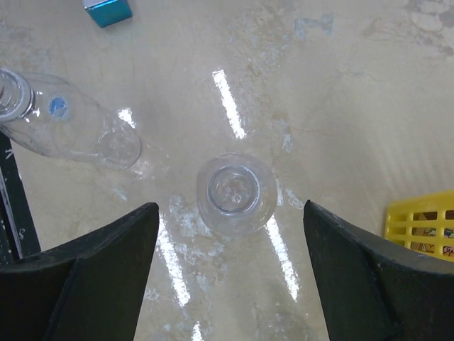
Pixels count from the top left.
**Question:** Starting from the middle of the photo, should the arm slide left or right to touch the labelled bottle located at (47, 116)?
**Answer:** left

**Question:** Where should a highlight box go to cover the labelled bottle located at (47, 116), left or right?
**Answer:** left

